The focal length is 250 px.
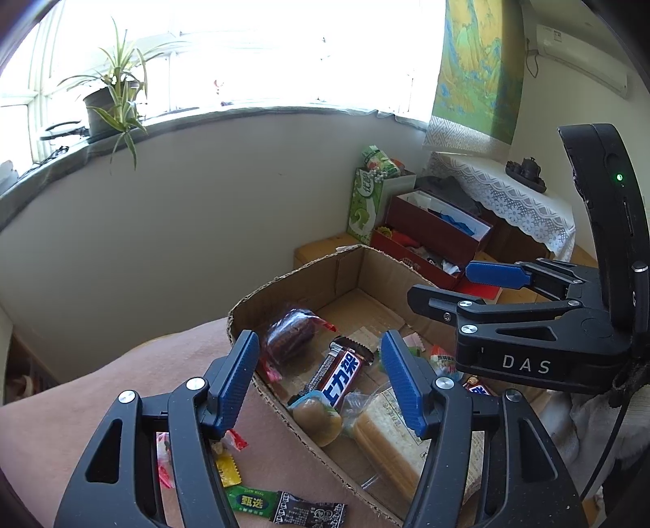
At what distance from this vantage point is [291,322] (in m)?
0.204

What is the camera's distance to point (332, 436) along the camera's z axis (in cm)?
15.6

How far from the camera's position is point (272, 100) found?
1120mm

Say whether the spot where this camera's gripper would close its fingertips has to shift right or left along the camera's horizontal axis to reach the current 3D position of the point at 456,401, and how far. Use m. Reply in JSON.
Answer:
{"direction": "right", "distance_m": 0.044}

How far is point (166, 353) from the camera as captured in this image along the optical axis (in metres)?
0.207

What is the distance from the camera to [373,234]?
2.535 ft

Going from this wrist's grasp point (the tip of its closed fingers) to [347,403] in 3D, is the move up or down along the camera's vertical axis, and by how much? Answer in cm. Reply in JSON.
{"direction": "down", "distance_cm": 6.0}

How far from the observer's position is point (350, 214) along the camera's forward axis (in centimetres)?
85.3

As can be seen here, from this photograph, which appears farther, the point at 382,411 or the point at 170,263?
the point at 170,263

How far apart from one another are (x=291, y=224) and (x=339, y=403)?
2.033 ft

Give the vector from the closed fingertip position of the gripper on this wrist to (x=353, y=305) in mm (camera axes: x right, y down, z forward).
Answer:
(37, 5, 145)

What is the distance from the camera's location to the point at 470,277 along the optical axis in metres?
0.183

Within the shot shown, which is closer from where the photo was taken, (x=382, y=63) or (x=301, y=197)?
(x=301, y=197)

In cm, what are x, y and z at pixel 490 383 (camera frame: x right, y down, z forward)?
(16.9, 11.3, 18.7)

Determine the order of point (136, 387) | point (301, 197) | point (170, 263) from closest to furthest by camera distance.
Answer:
point (136, 387)
point (170, 263)
point (301, 197)

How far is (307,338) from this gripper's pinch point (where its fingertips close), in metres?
0.077

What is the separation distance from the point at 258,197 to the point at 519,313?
0.622 m

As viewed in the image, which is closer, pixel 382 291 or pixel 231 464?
pixel 231 464

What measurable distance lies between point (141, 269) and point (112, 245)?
0.337 feet

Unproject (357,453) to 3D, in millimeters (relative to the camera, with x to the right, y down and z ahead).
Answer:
(28, 143, 154)

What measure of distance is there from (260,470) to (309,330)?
12.6cm

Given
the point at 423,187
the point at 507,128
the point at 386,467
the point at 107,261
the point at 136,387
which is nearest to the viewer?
the point at 386,467

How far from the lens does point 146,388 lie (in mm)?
174

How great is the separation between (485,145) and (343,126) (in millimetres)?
1126

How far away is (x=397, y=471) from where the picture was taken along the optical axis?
0.376 feet

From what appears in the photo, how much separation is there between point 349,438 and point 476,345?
5.39 inches

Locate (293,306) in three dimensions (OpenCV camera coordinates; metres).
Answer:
(-0.026, 0.036, 0.242)
